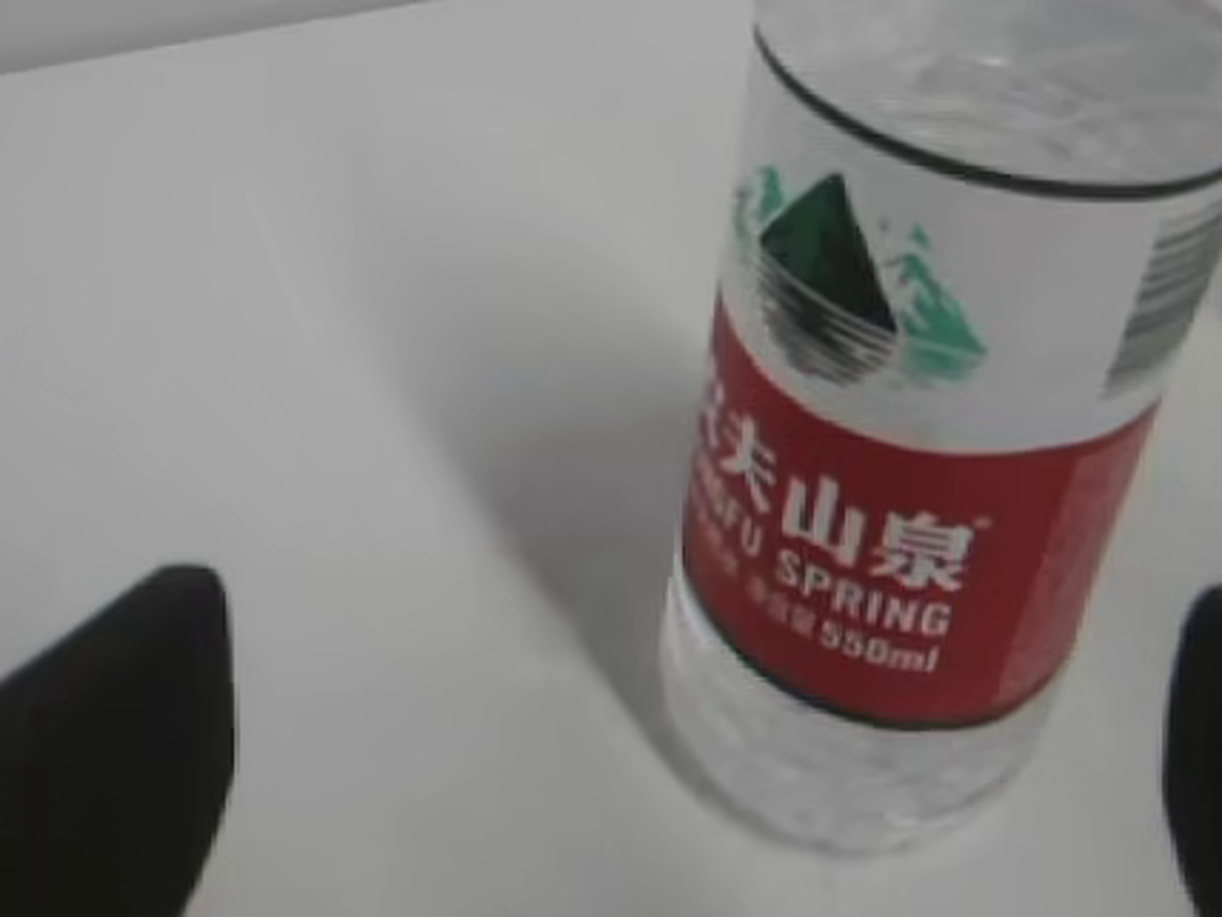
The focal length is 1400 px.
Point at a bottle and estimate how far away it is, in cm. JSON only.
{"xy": [897, 575], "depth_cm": 17.1}
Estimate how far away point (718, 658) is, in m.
0.196
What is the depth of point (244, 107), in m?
0.372
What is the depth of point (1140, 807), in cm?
21.6
